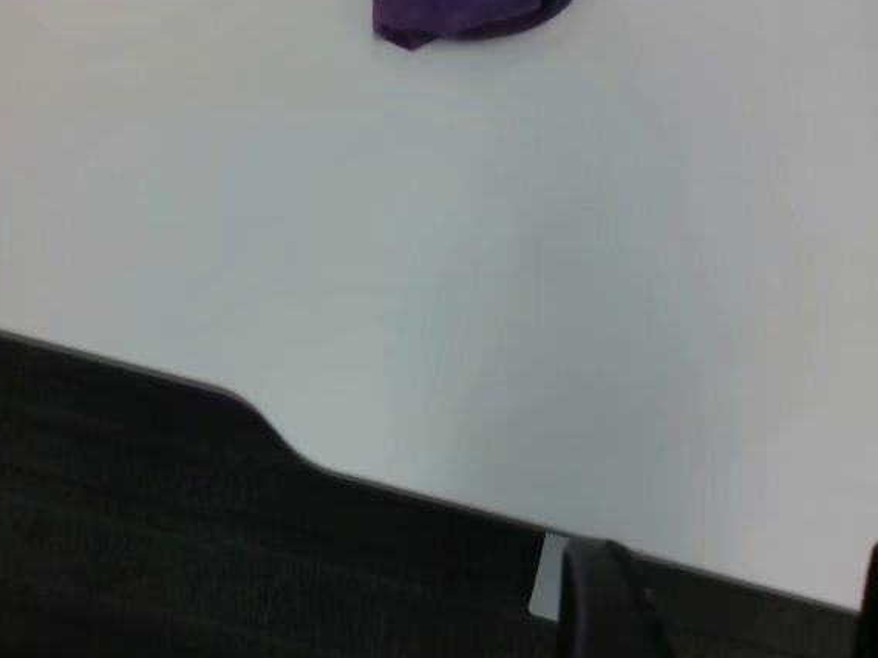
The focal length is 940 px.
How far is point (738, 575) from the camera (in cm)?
44.2
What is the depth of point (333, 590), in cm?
128.4
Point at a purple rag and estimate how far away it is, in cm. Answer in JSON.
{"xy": [422, 6], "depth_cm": 49.5}
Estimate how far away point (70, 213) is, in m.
0.475
